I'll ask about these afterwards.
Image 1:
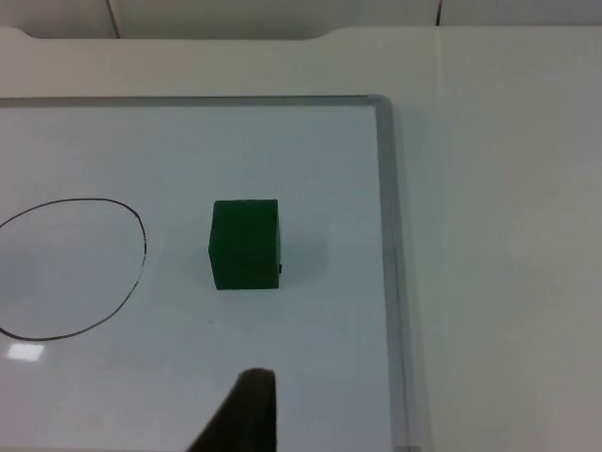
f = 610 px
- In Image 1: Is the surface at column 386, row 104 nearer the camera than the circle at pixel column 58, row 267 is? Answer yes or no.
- No
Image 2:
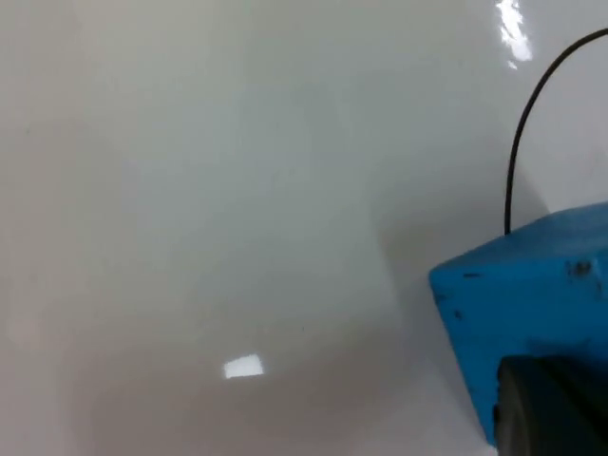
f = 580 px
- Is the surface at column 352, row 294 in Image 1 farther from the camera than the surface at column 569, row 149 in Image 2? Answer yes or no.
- Yes
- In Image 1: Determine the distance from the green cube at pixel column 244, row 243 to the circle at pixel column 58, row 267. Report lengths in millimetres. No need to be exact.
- 168 mm
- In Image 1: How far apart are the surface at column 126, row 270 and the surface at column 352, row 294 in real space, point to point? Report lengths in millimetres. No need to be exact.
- 183 mm
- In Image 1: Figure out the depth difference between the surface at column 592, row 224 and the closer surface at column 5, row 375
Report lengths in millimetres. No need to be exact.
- 75 mm
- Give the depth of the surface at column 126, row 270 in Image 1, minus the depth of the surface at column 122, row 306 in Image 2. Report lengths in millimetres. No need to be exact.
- 367 mm
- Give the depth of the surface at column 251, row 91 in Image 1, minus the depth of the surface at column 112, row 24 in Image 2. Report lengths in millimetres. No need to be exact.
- 528 mm
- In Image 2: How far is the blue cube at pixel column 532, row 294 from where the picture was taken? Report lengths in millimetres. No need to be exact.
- 118 mm
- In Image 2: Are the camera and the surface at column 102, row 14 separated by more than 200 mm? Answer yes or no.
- No
